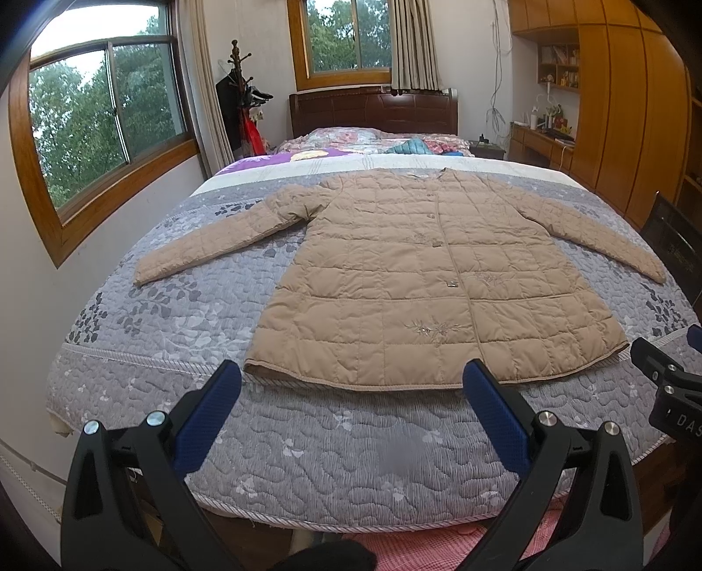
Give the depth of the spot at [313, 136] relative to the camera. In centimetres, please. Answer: 228.4
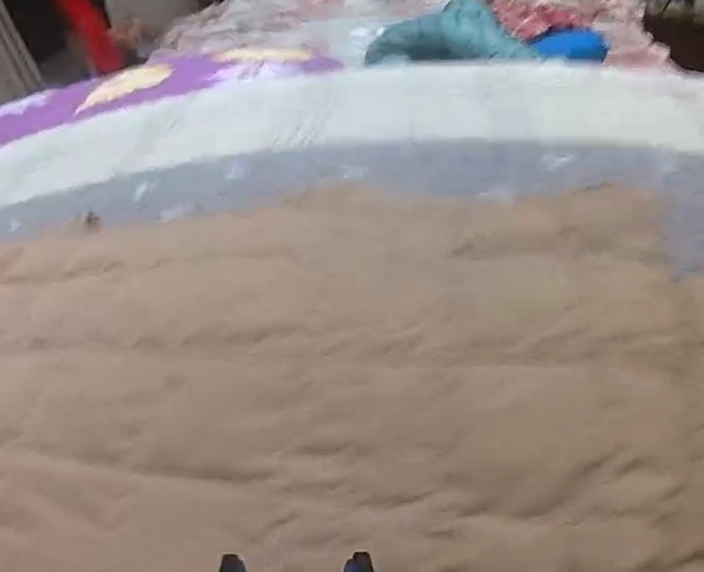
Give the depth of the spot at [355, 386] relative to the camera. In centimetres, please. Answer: 24.3
